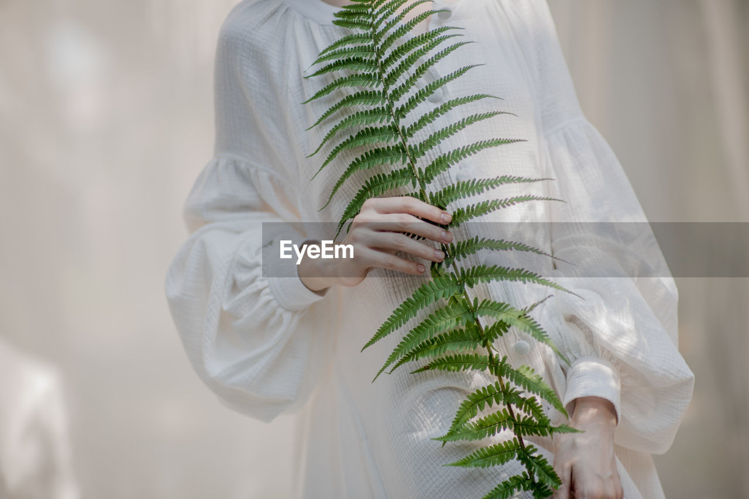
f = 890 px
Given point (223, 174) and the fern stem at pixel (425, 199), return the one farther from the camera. My answer is point (223, 174).
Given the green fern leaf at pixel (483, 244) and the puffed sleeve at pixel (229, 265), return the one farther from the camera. My answer is the puffed sleeve.
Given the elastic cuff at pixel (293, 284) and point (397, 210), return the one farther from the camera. My answer is the elastic cuff at pixel (293, 284).
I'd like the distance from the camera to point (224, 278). It's 108.2 centimetres away.
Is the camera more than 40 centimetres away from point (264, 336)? Yes
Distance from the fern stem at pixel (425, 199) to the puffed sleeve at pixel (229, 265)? About 31.1 centimetres apart.
